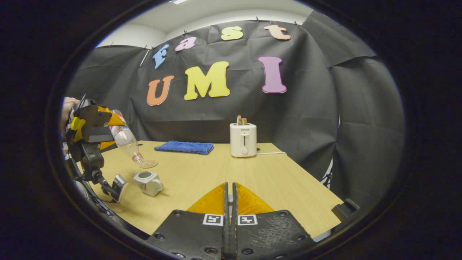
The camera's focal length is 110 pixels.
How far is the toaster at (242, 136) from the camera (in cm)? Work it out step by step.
True size: about 11.9 cm
Opposite edges: (230, 136), (256, 136)
Size in pixels = 256 - 230 = 26 px
Distance = focal length * true size / size in pixels = 110 * 11.9 / 26 = 50.3 cm
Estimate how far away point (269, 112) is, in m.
0.662
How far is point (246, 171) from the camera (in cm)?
37.1
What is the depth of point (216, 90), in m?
0.699
